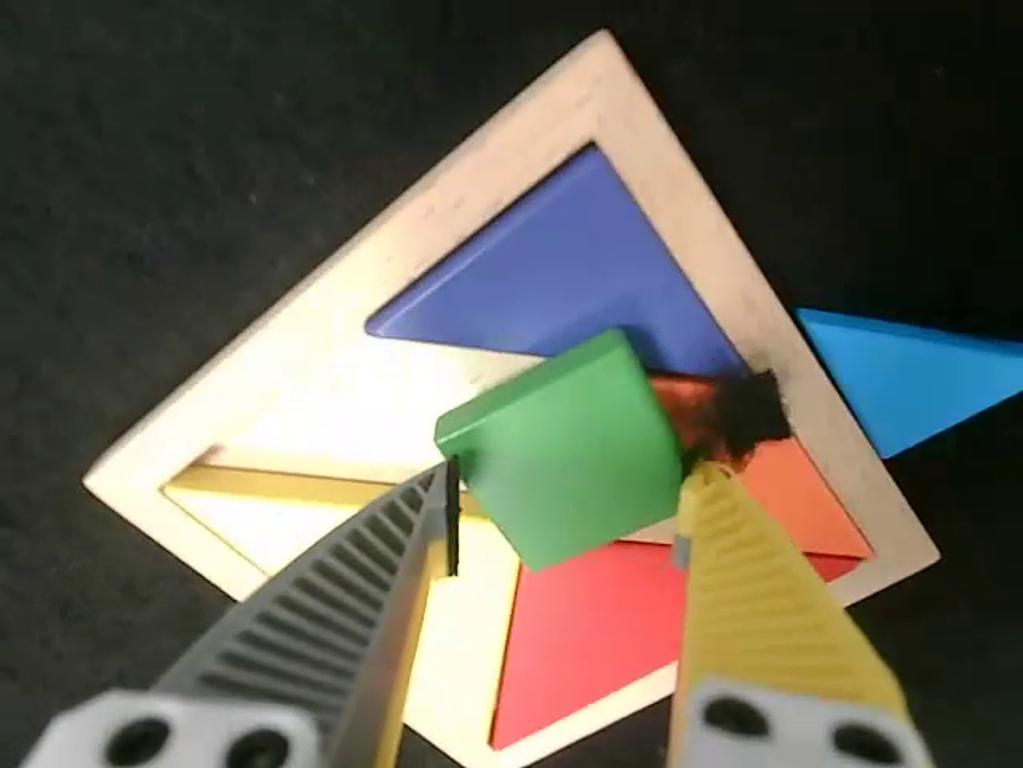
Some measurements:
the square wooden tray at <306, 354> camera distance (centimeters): 12.1
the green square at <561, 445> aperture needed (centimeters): 3.4
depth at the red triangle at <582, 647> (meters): 0.154
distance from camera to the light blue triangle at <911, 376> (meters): 0.123
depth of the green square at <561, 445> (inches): 4.7
